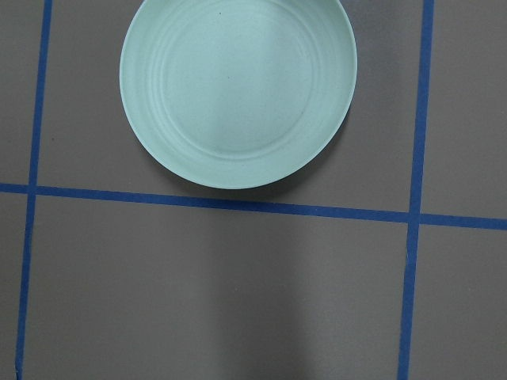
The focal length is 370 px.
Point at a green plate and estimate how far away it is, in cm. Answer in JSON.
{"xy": [236, 87], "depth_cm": 37.3}
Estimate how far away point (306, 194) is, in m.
0.367
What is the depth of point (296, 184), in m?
0.368
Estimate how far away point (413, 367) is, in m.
0.352
